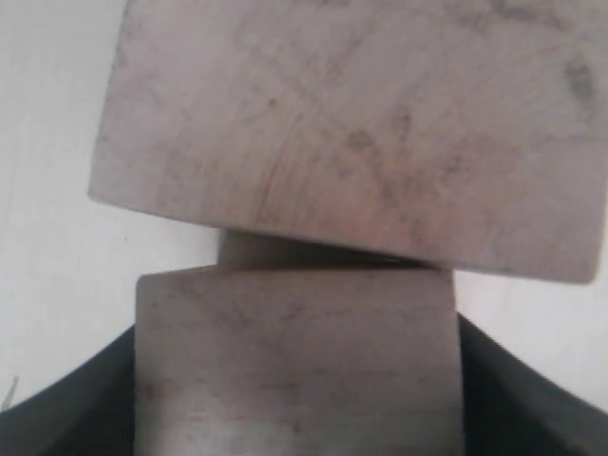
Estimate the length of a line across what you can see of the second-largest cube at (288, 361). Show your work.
True span ≈ 5.6 cm
Edges: (136, 361), (460, 361)
Span in the image = 460 − 136 = 324 px
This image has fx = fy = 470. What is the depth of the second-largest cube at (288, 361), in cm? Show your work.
Depth = focal length × true span ÷ span in the image = 470 × 5.6 ÷ 324 = 8.1 cm
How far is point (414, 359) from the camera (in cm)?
7.8
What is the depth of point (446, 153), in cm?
7.1
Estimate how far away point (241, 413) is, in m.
0.080
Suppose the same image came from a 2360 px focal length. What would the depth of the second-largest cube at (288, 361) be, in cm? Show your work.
Depth = focal length × true span ÷ span in the image = 2360 × 5.6 ÷ 324 = 40.8 cm
